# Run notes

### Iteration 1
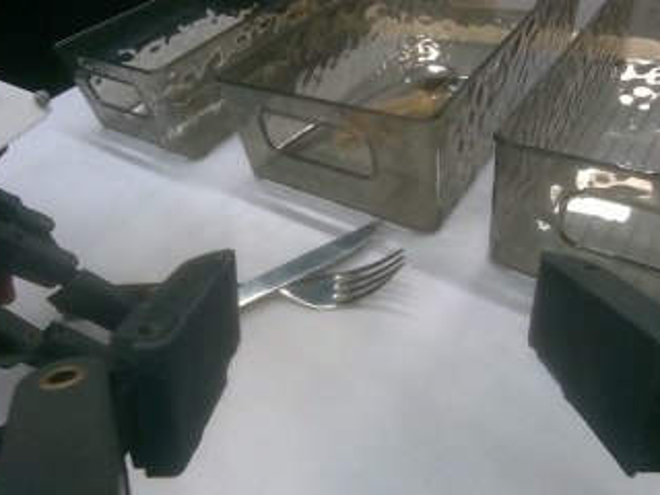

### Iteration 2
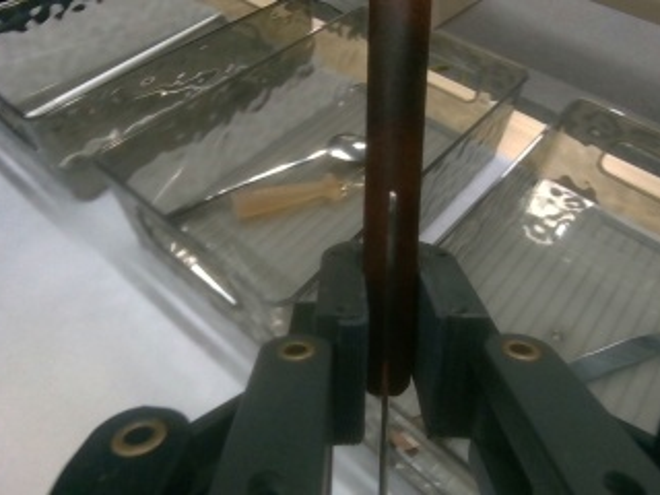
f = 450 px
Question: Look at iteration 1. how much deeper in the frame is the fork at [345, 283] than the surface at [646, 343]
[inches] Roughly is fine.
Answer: 7 in behind.

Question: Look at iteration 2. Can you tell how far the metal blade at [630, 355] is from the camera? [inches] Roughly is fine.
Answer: 11 in from the camera.

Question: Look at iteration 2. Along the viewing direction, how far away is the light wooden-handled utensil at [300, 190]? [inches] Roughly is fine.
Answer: That's 13 in.

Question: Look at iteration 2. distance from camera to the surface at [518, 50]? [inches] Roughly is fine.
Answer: Around 69 in.

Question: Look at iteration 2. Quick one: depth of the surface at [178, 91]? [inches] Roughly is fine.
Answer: That's 14 in.

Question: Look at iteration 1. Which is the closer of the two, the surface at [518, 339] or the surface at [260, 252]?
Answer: The surface at [518, 339], by the look of it.

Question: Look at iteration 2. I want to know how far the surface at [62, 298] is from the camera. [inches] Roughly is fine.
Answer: Somewhere near 11 in.

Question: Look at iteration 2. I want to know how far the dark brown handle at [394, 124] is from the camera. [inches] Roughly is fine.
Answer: 3 in or so.

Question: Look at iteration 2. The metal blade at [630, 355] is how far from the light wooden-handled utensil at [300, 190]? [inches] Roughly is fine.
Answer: It's about 9 in.

